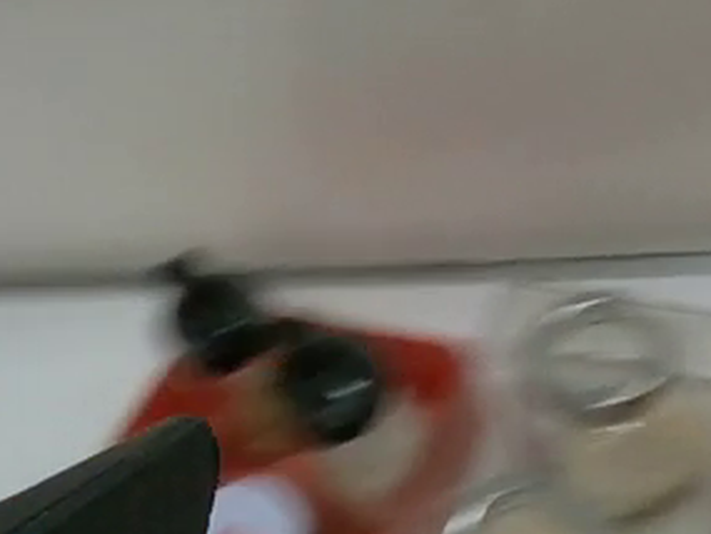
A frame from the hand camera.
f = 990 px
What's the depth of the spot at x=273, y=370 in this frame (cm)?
Roughly 54.4cm

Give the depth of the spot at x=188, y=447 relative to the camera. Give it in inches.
Roughly 5.7in

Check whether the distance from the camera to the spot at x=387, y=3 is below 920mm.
Yes

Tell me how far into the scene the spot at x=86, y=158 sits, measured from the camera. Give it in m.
Roughly 0.700m

